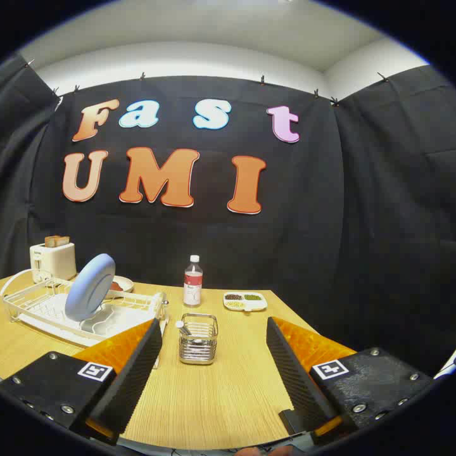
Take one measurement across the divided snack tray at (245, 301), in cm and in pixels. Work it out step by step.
Actual span ≈ 14.7 cm
Edge pixels: (223, 301), (266, 301)
Apparent span = 266 − 223 = 43 px
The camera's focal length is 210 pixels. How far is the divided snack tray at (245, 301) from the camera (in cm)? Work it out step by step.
Depth = focal length × actual span ÷ apparent span = 210 × 14.7 ÷ 43 = 71.8 cm
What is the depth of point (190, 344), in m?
0.331
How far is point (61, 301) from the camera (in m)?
0.478
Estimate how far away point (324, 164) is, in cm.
85.8
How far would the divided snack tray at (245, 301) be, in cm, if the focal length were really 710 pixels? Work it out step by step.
Depth = focal length × actual span ÷ apparent span = 710 × 14.7 ÷ 43 = 242.7 cm
